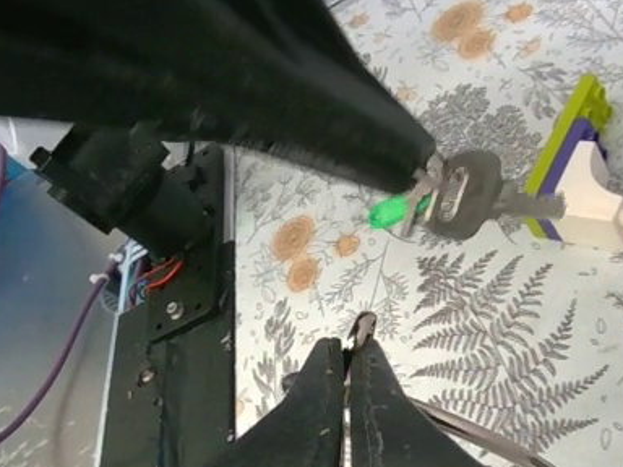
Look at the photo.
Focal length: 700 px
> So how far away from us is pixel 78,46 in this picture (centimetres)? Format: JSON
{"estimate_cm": 13.6}
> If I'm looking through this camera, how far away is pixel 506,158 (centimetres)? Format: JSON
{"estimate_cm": 45.4}
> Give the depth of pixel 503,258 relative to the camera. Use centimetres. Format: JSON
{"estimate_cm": 40.9}
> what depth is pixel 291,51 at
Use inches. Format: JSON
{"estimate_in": 6.1}
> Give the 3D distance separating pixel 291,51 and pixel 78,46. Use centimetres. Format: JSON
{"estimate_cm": 4.4}
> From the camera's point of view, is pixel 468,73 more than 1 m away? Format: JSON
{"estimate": false}
